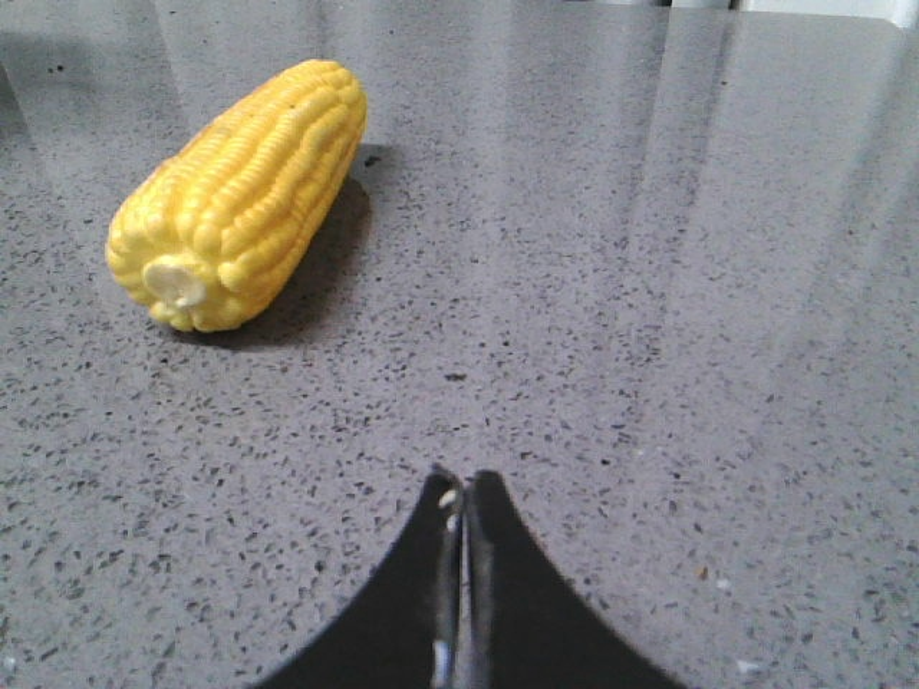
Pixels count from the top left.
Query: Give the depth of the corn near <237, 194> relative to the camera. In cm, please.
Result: 19.9 centimeters
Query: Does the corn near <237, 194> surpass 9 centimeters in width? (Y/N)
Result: N
